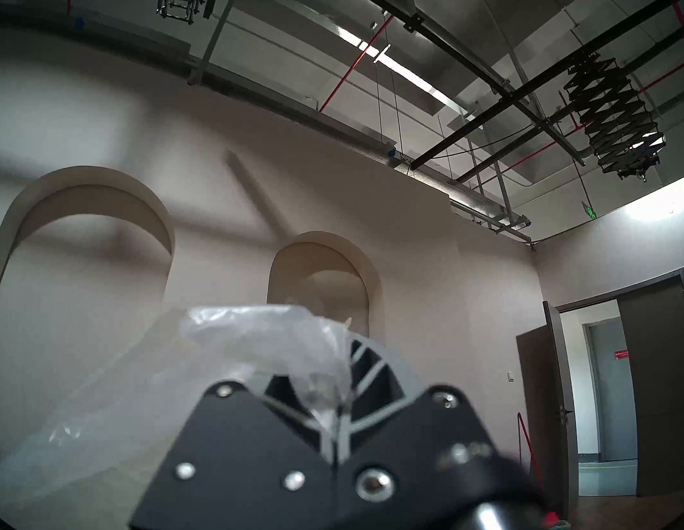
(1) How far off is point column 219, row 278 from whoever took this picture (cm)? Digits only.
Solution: 152.1
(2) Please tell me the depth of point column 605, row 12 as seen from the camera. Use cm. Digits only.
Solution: 287.7
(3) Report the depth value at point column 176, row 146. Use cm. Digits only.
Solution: 160.3
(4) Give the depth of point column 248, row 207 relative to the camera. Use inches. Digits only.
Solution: 68.1
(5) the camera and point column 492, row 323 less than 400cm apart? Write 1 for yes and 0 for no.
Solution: 1
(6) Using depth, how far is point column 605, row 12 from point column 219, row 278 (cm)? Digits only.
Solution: 537.3
